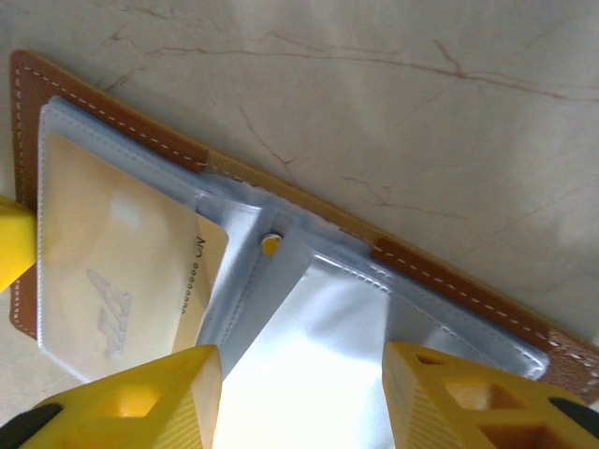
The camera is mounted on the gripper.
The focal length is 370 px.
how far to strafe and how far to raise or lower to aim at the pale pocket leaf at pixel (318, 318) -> 0.4 cm to the right, then 1.5 cm up.
